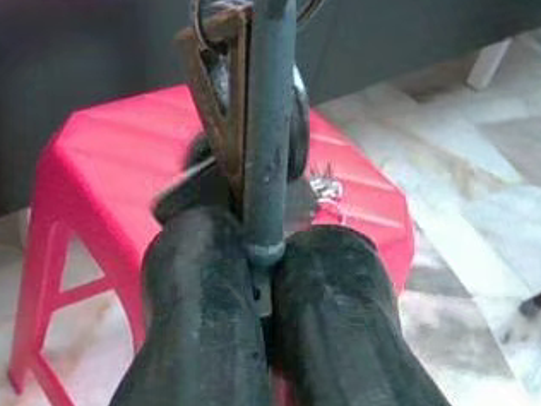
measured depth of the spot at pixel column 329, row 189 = 64 centimeters
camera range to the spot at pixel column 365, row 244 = 9 centimeters
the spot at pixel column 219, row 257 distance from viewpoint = 9 centimeters
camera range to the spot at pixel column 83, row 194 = 58 centimeters
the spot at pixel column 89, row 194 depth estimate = 57 centimeters
